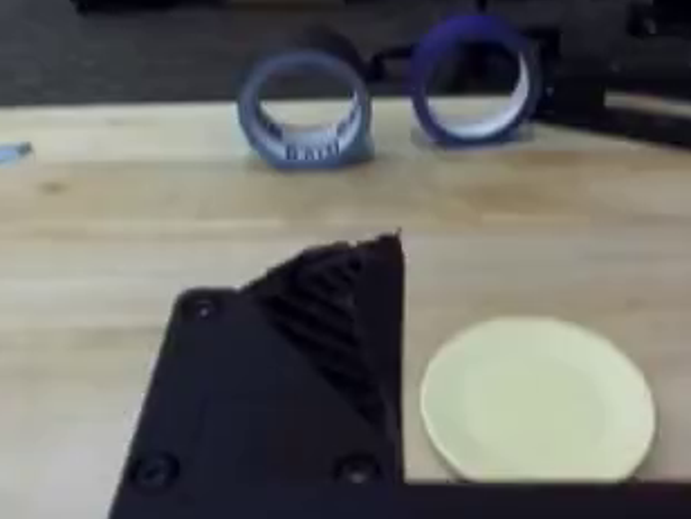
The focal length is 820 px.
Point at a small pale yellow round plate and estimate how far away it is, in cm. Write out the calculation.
Pixel: (539, 398)
Edges: (418, 399), (651, 399)
Apparent span = 651 - 418 = 233 px
Physical span ≈ 11.6 cm
Depth = focal length × physical span / apparent span = 820 × 11.6 / 233 = 40.8 cm
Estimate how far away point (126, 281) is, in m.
0.503
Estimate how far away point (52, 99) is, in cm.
262.8
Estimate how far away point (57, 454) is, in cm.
39.7
